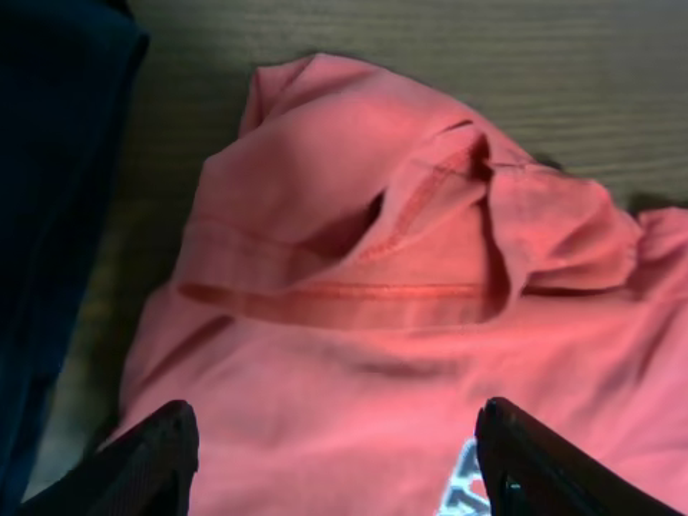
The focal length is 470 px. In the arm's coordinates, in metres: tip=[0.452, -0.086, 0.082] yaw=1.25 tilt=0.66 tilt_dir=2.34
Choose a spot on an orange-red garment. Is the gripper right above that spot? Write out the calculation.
Orange-red garment: at (416, 277)
Going straight down, the gripper lands at: (268, 379)
Gap right in the picture ≈ 0.057 m
Gap up in the picture ≈ 0.037 m
Picture right, in the arm's axes = (cos(yaw), sin(yaw)) = (cos(1.25), sin(1.25)) = (0.315, 0.949)
Picture up, in the arm's axes = (-sin(yaw), cos(yaw)) = (-0.949, 0.315)
Move = gap right × picture right + gap up × picture up = 0.057 × (0.315, 0.949) + 0.037 × (-0.949, 0.315) = (-0.017, 0.066) m
Target = tip + move = (0.452, -0.086) + (-0.017, 0.066) = (0.435, -0.020) m
Distance to move = √((-0.017)² + 0.066²) = 0.068 m
Lined up (within 0.02 m)? 0.068 ≥ 0.02, so no
